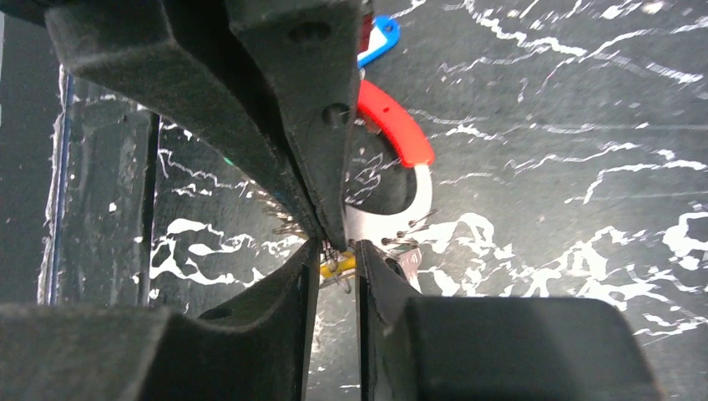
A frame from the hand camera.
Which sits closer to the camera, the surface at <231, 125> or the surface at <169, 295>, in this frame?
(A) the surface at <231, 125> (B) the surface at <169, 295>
(A) the surface at <231, 125>
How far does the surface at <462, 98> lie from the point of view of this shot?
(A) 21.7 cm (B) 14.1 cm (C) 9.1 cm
(A) 21.7 cm
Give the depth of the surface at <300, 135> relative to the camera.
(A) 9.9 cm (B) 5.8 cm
(A) 9.9 cm
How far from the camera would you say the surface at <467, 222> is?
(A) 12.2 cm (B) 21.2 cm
(B) 21.2 cm
